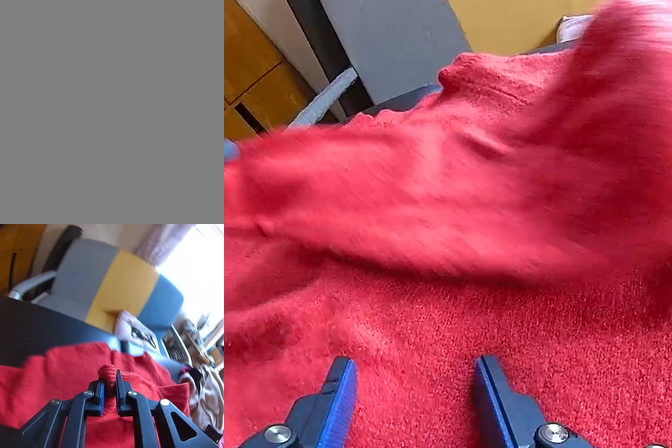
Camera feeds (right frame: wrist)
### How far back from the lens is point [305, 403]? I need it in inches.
Maybe 3.4in.

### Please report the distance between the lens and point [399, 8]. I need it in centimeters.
Around 89.1cm.

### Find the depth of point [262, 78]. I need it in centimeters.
125.0cm from the camera.

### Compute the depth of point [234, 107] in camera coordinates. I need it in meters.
1.147m, roughly.

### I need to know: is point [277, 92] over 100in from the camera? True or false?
False

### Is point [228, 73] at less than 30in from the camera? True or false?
False

